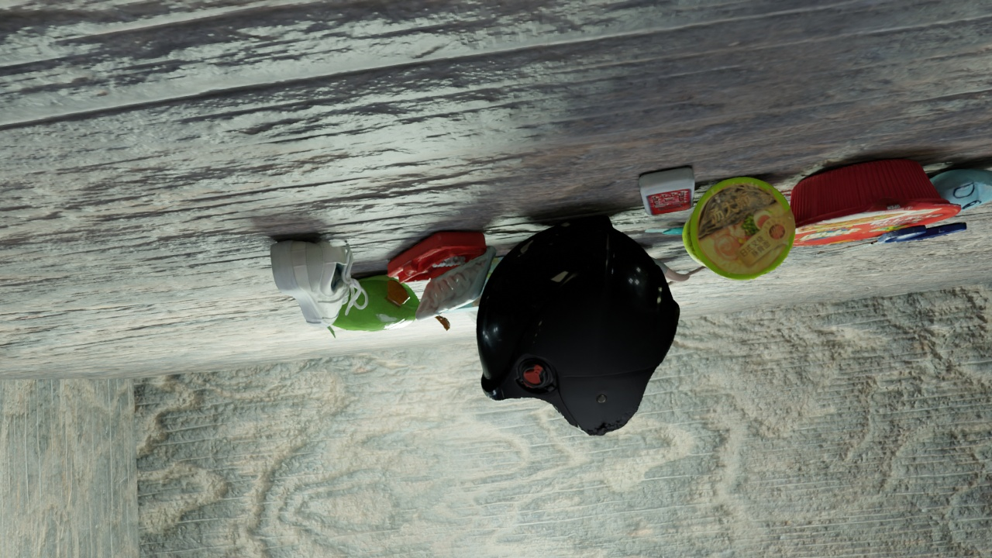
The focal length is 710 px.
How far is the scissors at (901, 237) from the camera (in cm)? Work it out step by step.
Opposite edges: (852, 246), (963, 231)
Physical size parallel to the image plane: about 13.6 cm
Apparent size = sqrt((963 - 852)^2 + (246 - 231)^2) = 112 px
Depth = focal length * physical size / apparent size = 710 * 13.6 / 112 = 86.2 cm
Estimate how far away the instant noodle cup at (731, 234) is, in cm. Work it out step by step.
Opposite edges: (682, 230), (795, 230)
Physical size parallel to the image plane: about 13.1 cm
Apparent size = 795 - 682 = 113 px
Depth = focal length * physical size / apparent size = 710 * 13.1 / 113 = 82.3 cm
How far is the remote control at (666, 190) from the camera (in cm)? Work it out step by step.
Opposite edges: (640, 194), (695, 185)
Physical size parallel to the image plane: about 6.0 cm
Apparent size = sqrt((695 - 640)^2 + (194 - 185)^2) = 56 px
Depth = focal length * physical size / apparent size = 710 * 6.0 / 56 = 76.1 cm
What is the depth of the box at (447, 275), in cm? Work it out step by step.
Opposite edges: (404, 282), (482, 233)
Physical size parallel to the image plane: about 12.6 cm
Apparent size = sqrt((482 - 404)^2 + (282 - 233)^2) = 92 px
Depth = focal length * physical size / apparent size = 710 * 12.6 / 92 = 97.2 cm
